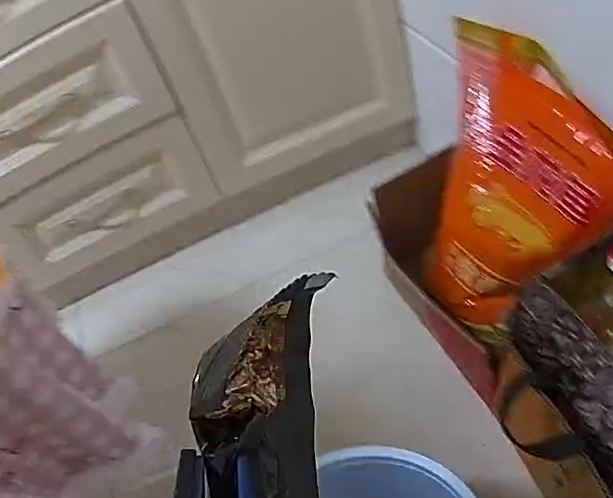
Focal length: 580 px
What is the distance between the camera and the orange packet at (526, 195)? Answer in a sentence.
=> The scene depth at the orange packet at (526, 195) is 68.2cm.
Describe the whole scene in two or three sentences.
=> The camera looks down at a pale floor in front of cream cabinets with raised panels. A dark, shiny packet is held in the foreground near the rim of a light blue round container. Pink checked material is on the left, and a bright orange bag and other packaged items are on the right.
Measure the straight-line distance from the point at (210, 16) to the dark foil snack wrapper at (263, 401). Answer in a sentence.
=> The actual distance between the point at (210, 16) and the dark foil snack wrapper at (263, 401) is close to 82.5cm.
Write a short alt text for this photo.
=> A gripper holds a dark packet above a light blue round container on a kitchen floor, near cabinets and boxed goods.
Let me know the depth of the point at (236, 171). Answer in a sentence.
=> Seen from the camera, the point at (236, 171) lies at a depth of 106.0cm.
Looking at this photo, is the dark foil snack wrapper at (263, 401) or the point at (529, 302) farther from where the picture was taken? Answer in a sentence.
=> Comparing the point at (529, 302) and the dark foil snack wrapper at (263, 401), the more distant object is the point at (529, 302).
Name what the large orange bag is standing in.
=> An open cardboard box
